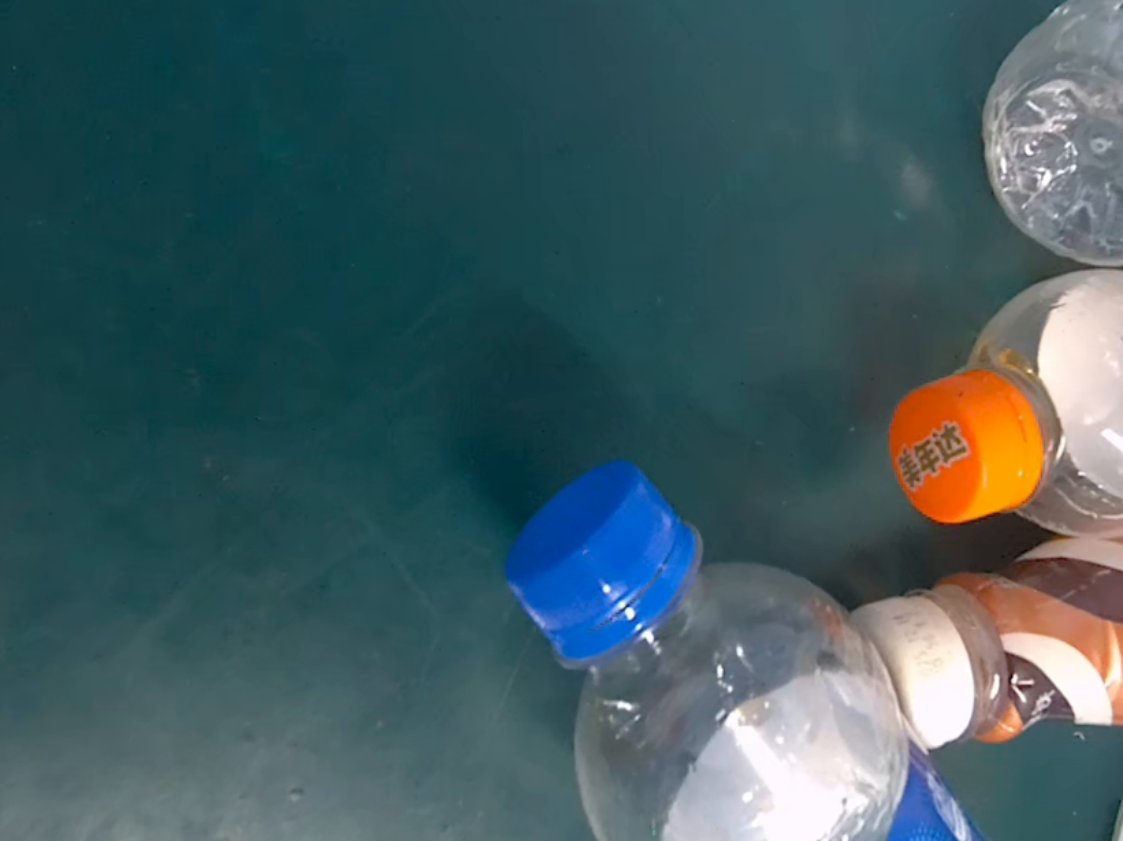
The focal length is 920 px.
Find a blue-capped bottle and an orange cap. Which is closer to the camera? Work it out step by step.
Blue-capped bottle: at (774, 817), depth ≈ 15.3 cm
Orange cap: at (966, 435), depth ≈ 19.2 cm
Depths: 15.3 < 19.2
Answer: blue-capped bottle
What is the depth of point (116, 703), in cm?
14.9
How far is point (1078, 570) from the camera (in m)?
0.225
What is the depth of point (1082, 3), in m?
0.216
